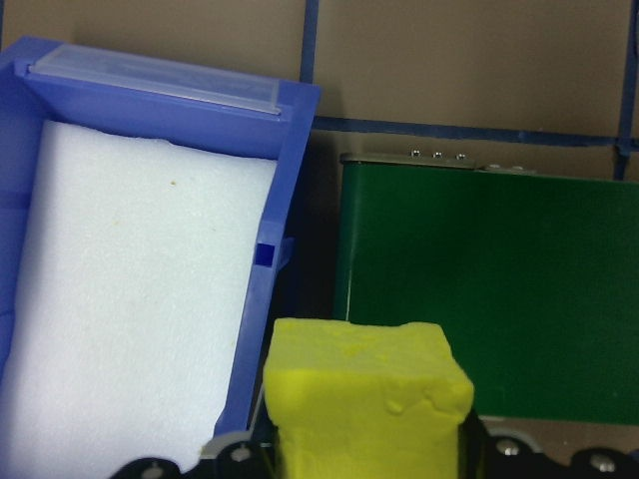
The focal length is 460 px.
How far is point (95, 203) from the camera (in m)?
0.32
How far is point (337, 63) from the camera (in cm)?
34.9
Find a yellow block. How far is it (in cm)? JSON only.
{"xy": [369, 401], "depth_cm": 12.5}
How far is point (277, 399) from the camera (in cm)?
12.8
